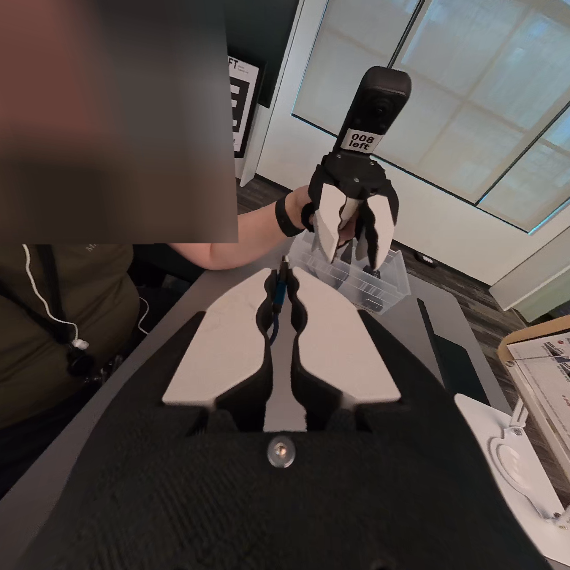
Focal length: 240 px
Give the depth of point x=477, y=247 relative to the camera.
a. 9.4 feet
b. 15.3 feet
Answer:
a.
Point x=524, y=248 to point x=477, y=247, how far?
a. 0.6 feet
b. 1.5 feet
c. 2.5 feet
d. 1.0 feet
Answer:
b.
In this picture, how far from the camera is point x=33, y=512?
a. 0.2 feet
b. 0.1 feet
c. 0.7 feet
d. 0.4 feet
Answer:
c.
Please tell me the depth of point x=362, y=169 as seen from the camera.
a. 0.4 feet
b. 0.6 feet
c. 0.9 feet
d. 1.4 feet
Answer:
c.
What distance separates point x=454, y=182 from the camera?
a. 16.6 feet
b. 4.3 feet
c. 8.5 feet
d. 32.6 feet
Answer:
c.
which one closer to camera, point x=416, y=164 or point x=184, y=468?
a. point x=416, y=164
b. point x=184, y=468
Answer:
b.
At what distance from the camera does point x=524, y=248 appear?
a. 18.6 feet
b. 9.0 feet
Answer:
b.
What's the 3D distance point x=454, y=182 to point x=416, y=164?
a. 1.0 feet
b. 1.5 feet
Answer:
b.
